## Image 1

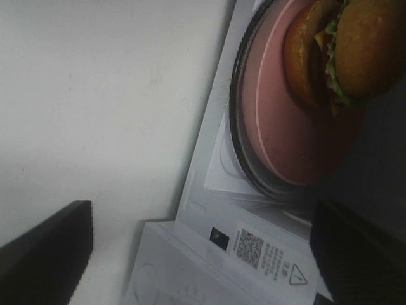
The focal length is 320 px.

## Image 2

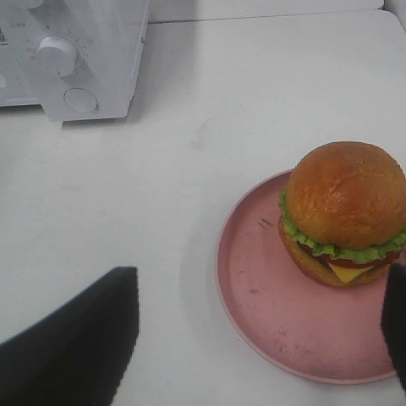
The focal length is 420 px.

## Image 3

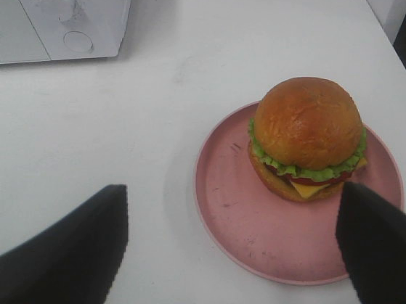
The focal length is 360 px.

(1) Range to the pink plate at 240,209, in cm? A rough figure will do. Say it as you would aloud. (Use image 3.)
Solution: Thirty-six centimetres
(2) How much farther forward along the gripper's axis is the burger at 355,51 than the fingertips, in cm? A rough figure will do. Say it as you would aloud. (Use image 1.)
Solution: Eighteen centimetres
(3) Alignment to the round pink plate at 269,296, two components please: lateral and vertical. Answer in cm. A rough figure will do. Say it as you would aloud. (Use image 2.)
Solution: Right by one centimetre and down by fourteen centimetres
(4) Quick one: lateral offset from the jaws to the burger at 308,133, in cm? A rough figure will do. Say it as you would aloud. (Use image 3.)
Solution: Right by seven centimetres
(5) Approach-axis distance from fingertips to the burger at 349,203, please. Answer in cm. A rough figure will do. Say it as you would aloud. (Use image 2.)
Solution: Eighteen centimetres
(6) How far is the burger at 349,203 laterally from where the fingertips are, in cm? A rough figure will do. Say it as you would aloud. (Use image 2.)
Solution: Right by seven centimetres
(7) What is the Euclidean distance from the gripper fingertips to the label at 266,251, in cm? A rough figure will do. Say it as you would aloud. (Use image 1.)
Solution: Ten centimetres
